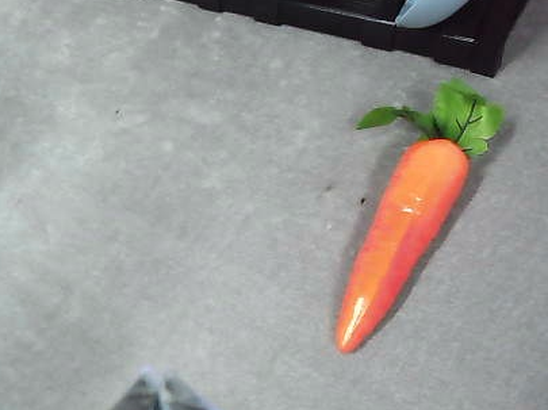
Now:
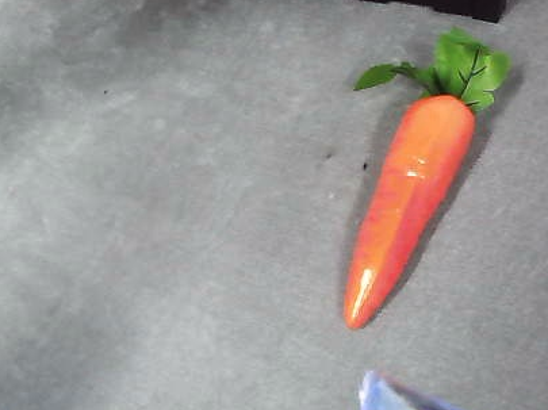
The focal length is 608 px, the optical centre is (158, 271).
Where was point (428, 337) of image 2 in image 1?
[414, 366]
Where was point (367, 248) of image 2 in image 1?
[361, 277]
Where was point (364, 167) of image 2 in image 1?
[362, 201]
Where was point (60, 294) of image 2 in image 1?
[59, 301]
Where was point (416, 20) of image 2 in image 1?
[417, 69]
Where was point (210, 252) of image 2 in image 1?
[210, 271]
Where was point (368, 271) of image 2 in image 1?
[361, 299]
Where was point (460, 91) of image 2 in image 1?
[457, 137]
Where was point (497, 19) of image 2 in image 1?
[493, 74]
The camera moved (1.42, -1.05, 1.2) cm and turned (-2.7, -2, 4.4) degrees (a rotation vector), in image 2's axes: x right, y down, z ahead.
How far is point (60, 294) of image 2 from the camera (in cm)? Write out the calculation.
Same point in image 1: (59, 301)
Lens distortion: small
Without the rotation = (59, 301) rotated by (2.7, 2, -4.4) degrees = (82, 279)
Parallax in x = 82 − 60 = 22 px
Pixels from centre = 82 − 158 = -76 px
Depth = (focal length × move right − pixels from centre × move ahead) ÷ parallax = (608 × 1.42 − (-76) × 1.2) ÷ 22 = (863.36 − (-91.2)) ÷ 22 = 954.56 ÷ 22 = 43.4 cm
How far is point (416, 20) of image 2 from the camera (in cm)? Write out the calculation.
Same point in image 1: (417, 69)
Lens distortion: small
Without the rotation = (417, 69) rotated by (2.7, 2, -4.4) degrees = (429, 12)
Parallax in x = 429 − 416 = 13 px
Pixels from centre = 429 − 158 = 271 px
Depth = (focal length × move right − pixels from centre × move ahead) ÷ parallax = (608 × 1.42 − 271 × 1.2) ÷ 13 = (863.36 − 325.2) ÷ 13 = 538.16 ÷ 13 = 41.4 cm
